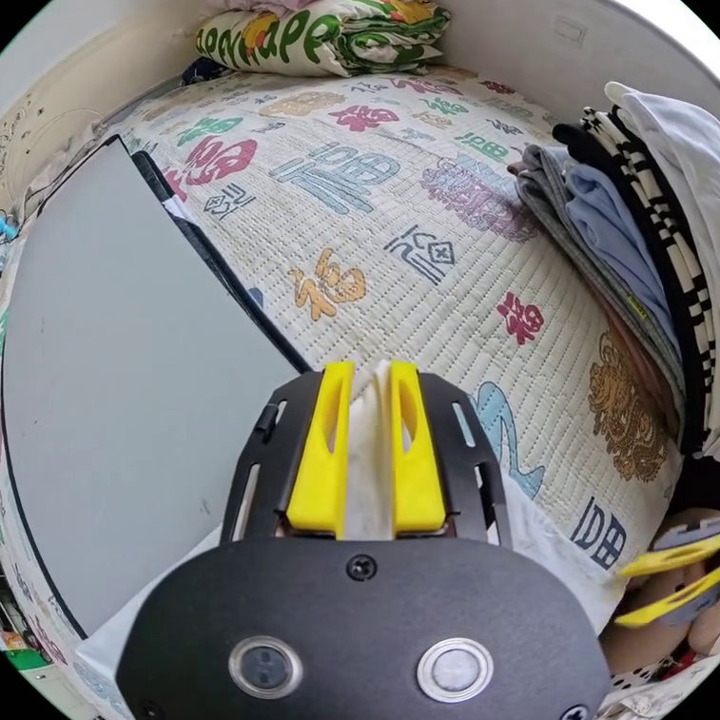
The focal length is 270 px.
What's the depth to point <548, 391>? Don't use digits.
Two hundred forty-four millimetres.
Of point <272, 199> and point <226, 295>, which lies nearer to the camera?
Point <226, 295>.
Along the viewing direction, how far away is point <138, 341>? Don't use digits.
Two hundred forty-seven millimetres.
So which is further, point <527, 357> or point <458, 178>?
Point <458, 178>.
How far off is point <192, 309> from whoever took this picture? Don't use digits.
Two hundred fifty-seven millimetres.
